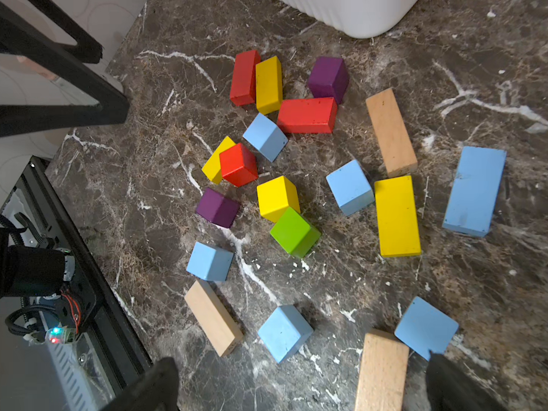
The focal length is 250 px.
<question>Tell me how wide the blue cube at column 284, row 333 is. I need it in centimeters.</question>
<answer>approx. 3.8 centimeters</answer>
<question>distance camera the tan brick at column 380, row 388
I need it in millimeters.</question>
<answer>approx. 172 millimeters</answer>
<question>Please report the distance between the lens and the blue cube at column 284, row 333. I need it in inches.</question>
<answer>approx. 8.1 inches</answer>
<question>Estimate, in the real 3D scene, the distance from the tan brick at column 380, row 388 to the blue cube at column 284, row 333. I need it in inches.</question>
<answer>approx. 3.1 inches</answer>
